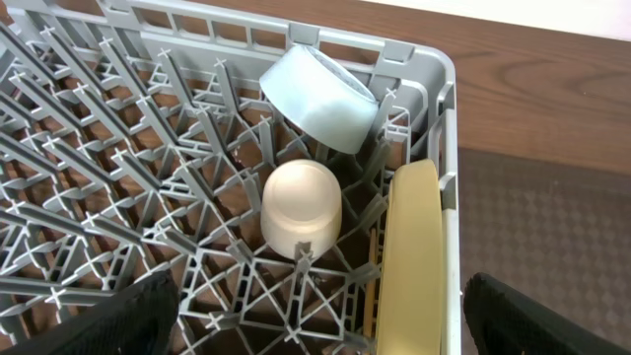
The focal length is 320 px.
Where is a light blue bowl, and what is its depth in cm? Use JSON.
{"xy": [320, 84], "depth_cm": 25.4}
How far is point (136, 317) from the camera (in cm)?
7.8
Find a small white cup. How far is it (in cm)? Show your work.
Location: (300, 209)
Endpoints: (300, 244), (303, 159)
Size in pixels = sqrt((303 - 300)^2 + (244 - 159)^2) = 85 px
Physical size ≈ 6.3 cm
Distance = focal length * physical size / size in pixels = 320 * 6.3 / 85 = 23.7 cm
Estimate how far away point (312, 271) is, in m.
0.30
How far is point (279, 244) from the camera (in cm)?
25.4
